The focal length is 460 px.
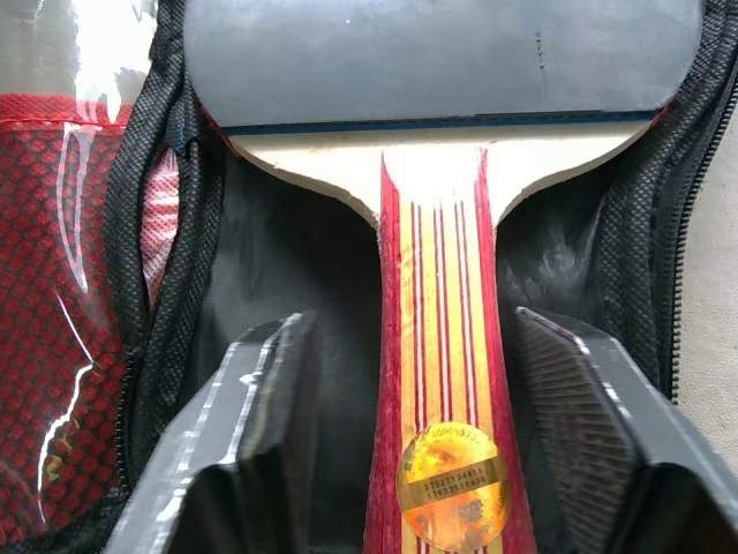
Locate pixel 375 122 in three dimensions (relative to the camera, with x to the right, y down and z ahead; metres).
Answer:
(0.003, -0.040, 0.117)

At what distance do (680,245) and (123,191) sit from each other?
0.145 m

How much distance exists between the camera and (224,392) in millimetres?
68

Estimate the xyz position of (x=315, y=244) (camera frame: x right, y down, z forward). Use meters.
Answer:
(-0.013, -0.009, 0.124)

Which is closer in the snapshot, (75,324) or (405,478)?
(405,478)

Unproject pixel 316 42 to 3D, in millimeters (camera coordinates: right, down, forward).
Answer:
(-12, -61, 117)

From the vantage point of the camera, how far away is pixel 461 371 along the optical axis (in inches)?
3.52

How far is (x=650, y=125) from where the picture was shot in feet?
0.378

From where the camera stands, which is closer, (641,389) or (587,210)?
(641,389)

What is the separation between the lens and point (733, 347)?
0.346ft

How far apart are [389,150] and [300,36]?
0.039 metres

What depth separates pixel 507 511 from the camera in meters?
0.081

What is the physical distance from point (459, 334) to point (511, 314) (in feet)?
0.083

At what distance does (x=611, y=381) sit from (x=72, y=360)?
122 millimetres

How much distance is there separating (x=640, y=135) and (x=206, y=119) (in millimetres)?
117

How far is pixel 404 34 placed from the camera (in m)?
0.116

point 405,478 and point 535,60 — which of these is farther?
point 535,60

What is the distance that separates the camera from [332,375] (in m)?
0.110

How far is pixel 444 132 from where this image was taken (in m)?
0.116

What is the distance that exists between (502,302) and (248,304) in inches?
2.57

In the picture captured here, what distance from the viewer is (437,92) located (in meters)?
0.115
